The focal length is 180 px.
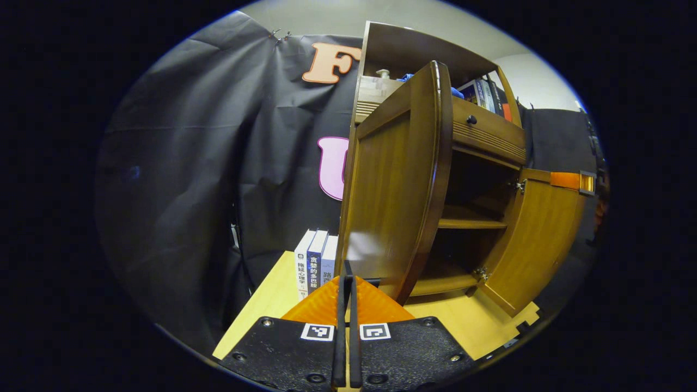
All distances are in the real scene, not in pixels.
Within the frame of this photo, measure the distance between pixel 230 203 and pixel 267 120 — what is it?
0.382 m

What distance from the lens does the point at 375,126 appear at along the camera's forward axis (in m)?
0.224

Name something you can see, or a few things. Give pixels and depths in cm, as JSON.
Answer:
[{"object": "bench", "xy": [272, 296], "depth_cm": 46.6}]

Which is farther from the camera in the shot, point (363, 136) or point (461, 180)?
point (461, 180)

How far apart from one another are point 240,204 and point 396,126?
62.8cm

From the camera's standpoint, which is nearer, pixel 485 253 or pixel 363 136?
pixel 363 136

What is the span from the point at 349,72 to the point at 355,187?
651 mm

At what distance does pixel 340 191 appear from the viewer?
26.83 inches

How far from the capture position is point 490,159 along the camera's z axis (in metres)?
0.322

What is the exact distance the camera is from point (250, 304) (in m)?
0.399

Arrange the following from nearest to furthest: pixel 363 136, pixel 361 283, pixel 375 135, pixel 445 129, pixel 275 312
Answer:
pixel 445 129 < pixel 361 283 < pixel 375 135 < pixel 363 136 < pixel 275 312

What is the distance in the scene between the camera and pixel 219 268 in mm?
502

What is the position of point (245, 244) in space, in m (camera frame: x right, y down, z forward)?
(-0.426, 0.217, 0.613)

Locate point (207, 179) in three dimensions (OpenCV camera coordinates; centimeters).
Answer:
(-39.0, -6.0, 36.5)

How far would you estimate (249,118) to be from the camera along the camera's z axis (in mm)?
470

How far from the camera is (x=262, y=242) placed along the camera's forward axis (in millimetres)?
655

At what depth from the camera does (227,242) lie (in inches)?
22.01

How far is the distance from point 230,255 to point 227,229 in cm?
13.3
